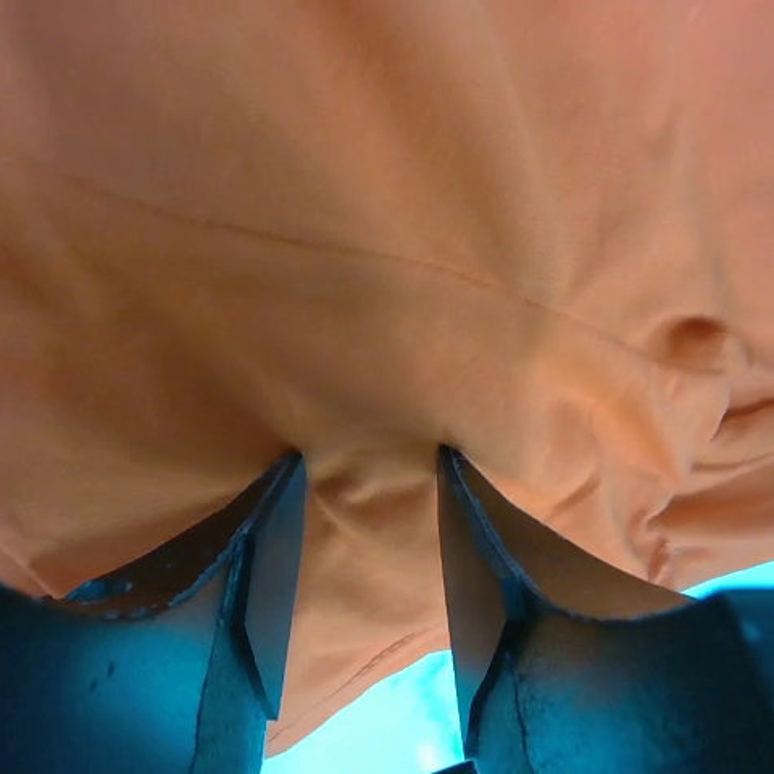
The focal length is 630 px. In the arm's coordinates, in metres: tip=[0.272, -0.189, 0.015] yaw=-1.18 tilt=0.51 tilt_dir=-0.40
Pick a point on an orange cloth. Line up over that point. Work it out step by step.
Orange cloth: pixel (173, 242)
Going straight down, the gripper lands at: (361, 460)
Error right in the image: about -0.034 m
Error up in the image: about 0.056 m
Image right, in the arm's axes = (cos(yaw), sin(yaw)) = (cos(-1.18), sin(-1.18)) = (0.381, -0.925)
Image up, in the arm's axes = (-sin(yaw), cos(yaw)) = (0.925, 0.381)
Move = error right * image right + error up * image up = -0.034 * (0.381, -0.925) + 0.056 * (0.925, 0.381) = (0.039, 0.053) m
Target = tip + move = (0.272, -0.189) + (0.039, 0.053) = (0.311, -0.136) m
Length of the move = sqrt(0.039^2 + 0.053^2) = 0.066 m
Lined up already (within 0.02 m)? 0.066 >= 0.02, so no
